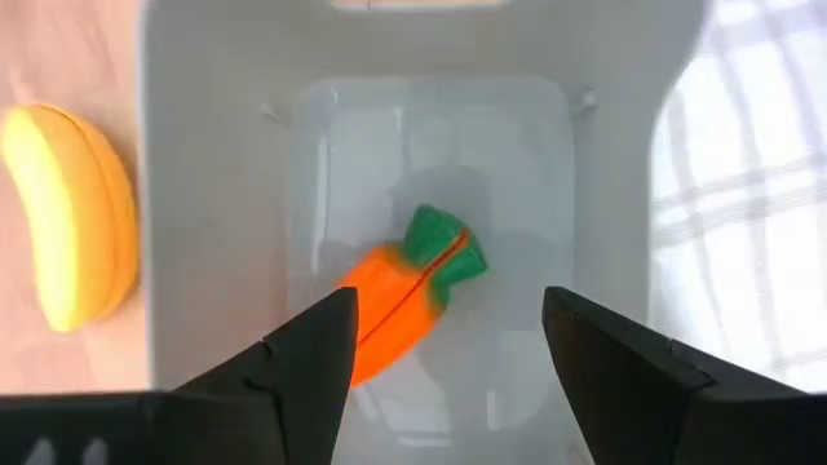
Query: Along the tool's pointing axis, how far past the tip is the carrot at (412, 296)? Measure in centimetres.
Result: 3.2 cm
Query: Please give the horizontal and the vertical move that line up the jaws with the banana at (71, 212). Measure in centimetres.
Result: left 14.2 cm, then up 1.0 cm
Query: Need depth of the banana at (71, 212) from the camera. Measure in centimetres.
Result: 15.8 cm
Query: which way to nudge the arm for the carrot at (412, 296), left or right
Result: left
